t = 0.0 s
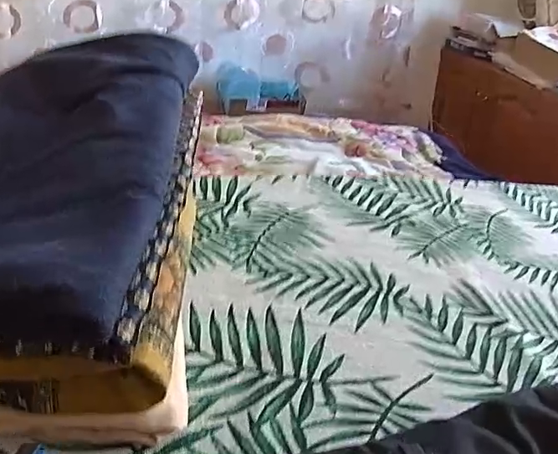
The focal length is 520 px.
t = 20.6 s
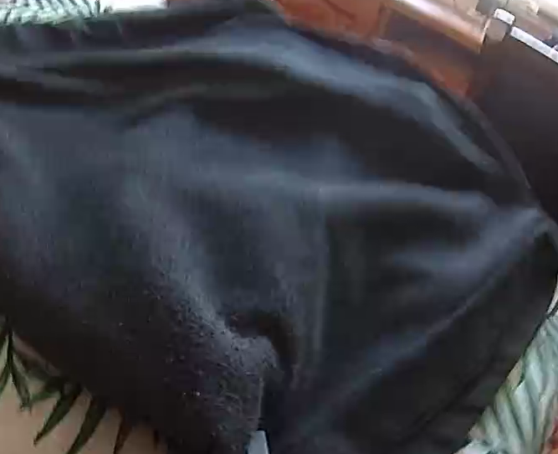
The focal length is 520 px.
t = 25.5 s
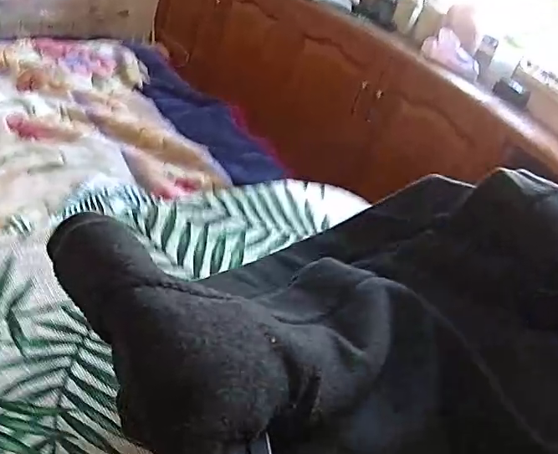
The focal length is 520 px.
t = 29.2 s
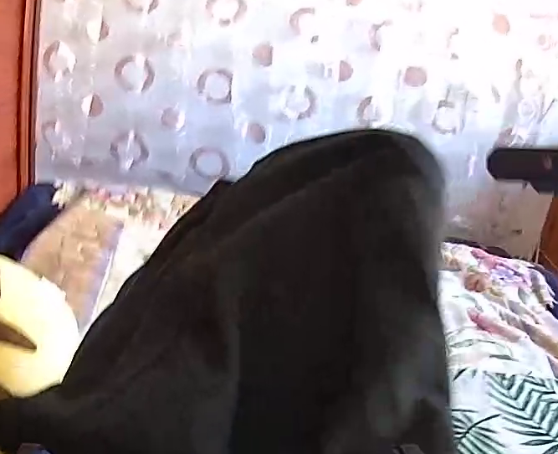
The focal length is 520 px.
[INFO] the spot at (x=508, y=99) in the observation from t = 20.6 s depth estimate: 703 mm.
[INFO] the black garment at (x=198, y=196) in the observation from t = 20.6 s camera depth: 172 mm.
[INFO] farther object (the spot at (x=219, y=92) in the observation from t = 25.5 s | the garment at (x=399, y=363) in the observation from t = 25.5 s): The spot at (x=219, y=92) in the observation from t = 25.5 s.
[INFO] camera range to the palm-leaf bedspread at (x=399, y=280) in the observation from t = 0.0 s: 332 mm.
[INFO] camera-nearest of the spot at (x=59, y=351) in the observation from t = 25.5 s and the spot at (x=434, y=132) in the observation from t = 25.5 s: The spot at (x=59, y=351) in the observation from t = 25.5 s.
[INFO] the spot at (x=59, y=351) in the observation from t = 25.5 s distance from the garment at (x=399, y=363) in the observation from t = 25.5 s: 132 mm.
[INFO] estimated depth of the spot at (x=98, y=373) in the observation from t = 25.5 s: 190 mm.
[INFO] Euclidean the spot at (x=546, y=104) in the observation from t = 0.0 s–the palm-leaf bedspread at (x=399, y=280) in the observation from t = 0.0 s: 1646 mm.
